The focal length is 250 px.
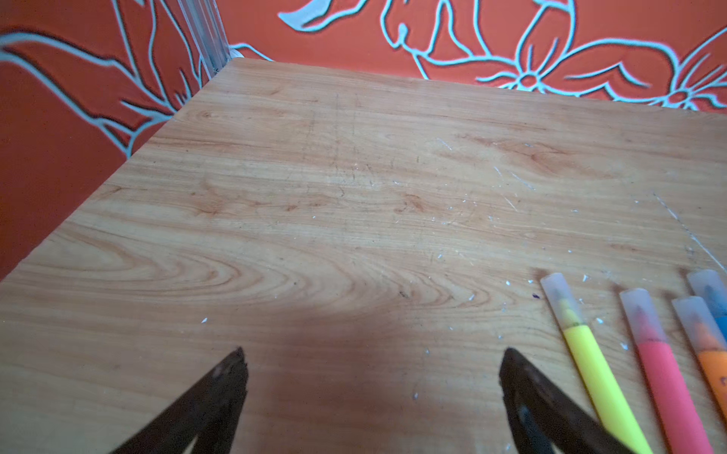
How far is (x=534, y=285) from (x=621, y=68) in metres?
0.407

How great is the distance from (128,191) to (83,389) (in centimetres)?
15.5

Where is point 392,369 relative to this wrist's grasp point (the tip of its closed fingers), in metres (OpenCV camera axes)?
(0.015, 0.037, 0.063)

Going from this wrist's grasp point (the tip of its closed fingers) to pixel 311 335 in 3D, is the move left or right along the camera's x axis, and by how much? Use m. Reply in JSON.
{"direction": "left", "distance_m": 0.037}

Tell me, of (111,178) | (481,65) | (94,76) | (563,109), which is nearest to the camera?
(111,178)

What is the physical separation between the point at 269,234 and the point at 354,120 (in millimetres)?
176

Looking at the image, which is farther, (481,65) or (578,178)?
(481,65)

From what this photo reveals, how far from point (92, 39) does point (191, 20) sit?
0.491ft

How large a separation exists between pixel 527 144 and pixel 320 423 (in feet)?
1.084

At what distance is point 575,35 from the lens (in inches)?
14.23

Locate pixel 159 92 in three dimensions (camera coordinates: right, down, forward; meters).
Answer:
(-0.283, -0.157, 0.341)

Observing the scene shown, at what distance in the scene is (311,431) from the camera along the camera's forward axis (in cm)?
13.8

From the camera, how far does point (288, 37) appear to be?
15.82 inches

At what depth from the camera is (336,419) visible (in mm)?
142

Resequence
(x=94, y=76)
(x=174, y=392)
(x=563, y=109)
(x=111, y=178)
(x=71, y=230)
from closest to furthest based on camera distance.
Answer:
(x=174, y=392) → (x=71, y=230) → (x=111, y=178) → (x=94, y=76) → (x=563, y=109)

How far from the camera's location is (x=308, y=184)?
248 millimetres

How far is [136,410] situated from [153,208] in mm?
147

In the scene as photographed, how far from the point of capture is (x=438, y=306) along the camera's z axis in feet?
0.599

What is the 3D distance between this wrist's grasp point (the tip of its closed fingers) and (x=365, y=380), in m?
0.072

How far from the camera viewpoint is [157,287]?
0.181m

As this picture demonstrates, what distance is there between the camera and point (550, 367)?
16.3 centimetres

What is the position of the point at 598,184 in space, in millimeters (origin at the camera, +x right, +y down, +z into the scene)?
(240, -33, 268)

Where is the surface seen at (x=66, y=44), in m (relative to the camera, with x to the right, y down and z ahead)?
(-0.287, -0.153, 0.241)

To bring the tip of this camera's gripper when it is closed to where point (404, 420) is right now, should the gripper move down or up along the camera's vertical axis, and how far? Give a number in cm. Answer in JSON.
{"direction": "down", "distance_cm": 5.5}

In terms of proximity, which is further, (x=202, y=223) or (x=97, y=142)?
(x=97, y=142)

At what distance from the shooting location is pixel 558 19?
35.0 cm

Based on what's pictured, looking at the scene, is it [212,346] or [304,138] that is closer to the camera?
[212,346]
